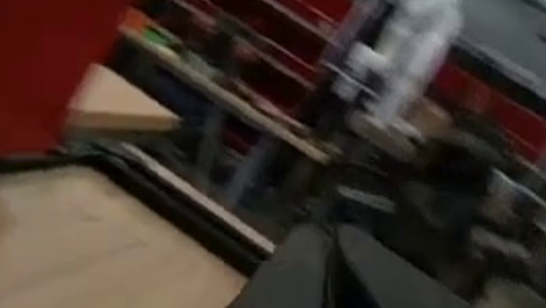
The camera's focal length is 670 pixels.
real distance the surface at <516, 48> to the surface at <118, 81>: 4.65 meters.
real distance the surface at <532, 128> to the surface at <499, 208>: 4.42 meters.
real distance the surface at <411, 48> to the surface at <425, 42>: 0.07 meters.
